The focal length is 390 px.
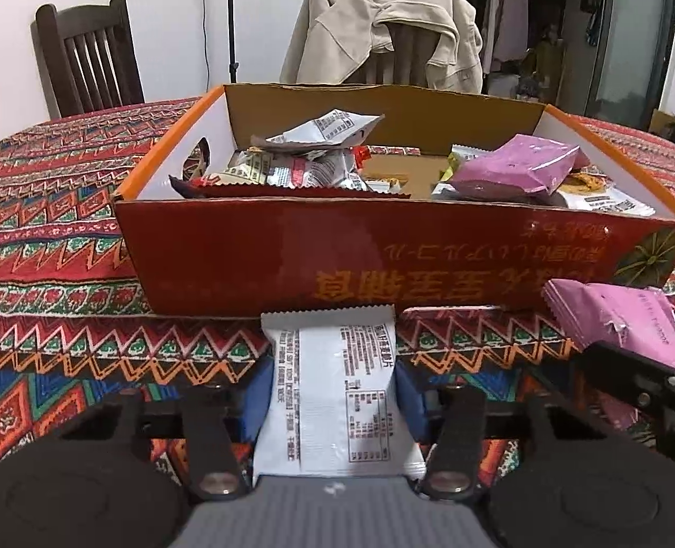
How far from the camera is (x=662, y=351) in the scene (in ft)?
0.369

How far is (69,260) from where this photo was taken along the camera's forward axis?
0.224 metres

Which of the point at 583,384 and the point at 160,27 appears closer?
the point at 583,384

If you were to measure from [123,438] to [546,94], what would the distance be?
165.12 inches

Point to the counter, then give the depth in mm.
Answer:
(49, 322), 181 mm

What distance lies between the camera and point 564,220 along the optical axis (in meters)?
0.159

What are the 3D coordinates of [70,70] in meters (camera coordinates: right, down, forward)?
(-0.531, -0.405, 0.569)

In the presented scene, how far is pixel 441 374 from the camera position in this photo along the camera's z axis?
0.563 feet

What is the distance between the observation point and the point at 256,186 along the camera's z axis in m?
0.156

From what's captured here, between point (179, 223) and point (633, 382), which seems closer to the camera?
point (633, 382)

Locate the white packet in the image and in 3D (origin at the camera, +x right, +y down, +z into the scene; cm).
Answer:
[337, 394], at (0.0, 4.6, 14.4)

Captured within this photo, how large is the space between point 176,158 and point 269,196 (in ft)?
0.339

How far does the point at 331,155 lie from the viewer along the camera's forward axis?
0.613 feet

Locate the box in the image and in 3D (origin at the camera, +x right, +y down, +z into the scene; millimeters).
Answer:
[391, 263], at (24, -5, 174)

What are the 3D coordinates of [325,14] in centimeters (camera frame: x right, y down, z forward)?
(-3.3, -71.0, 90.8)

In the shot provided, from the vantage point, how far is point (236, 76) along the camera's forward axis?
1555 mm

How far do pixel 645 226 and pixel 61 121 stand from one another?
0.753m

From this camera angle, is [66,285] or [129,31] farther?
[129,31]

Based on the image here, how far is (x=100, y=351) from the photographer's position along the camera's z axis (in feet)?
0.559

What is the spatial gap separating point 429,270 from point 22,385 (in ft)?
0.698
